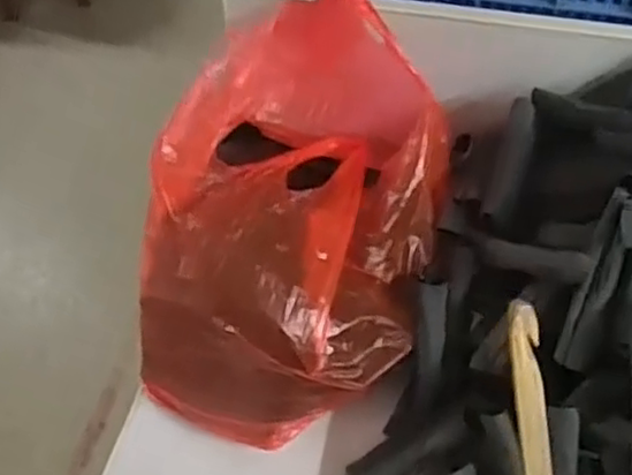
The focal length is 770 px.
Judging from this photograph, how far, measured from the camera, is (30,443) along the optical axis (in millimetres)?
1645

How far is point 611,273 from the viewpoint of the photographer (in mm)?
644

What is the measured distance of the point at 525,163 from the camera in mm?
766

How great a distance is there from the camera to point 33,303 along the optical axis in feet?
6.615

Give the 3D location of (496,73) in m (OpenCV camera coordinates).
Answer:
(0.200, -0.181, 0.875)

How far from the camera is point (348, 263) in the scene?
2.441ft

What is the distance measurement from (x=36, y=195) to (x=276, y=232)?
1559 mm

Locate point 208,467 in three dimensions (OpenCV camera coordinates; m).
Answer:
(-0.108, 0.230, 0.762)

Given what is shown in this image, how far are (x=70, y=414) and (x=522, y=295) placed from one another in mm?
1258

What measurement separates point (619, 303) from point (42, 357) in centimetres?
169.9

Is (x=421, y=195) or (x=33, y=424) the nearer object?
(x=421, y=195)

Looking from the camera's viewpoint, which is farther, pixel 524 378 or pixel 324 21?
pixel 324 21

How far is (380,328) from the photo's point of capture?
74.1 centimetres

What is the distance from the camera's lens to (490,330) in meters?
0.713

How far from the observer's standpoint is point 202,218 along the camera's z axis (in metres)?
0.720

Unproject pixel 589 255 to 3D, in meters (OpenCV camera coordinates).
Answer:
(0.229, 0.016, 0.654)

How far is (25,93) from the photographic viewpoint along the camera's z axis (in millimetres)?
2258

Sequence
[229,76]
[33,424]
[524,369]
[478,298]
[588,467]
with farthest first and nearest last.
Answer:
[33,424] > [229,76] > [478,298] > [588,467] > [524,369]

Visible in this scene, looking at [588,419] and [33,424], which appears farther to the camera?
[33,424]

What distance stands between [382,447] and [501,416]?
0.146 meters

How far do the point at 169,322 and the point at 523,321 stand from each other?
482 millimetres

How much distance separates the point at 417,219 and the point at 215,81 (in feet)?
0.833

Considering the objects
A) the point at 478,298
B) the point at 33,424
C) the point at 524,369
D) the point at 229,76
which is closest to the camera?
the point at 524,369
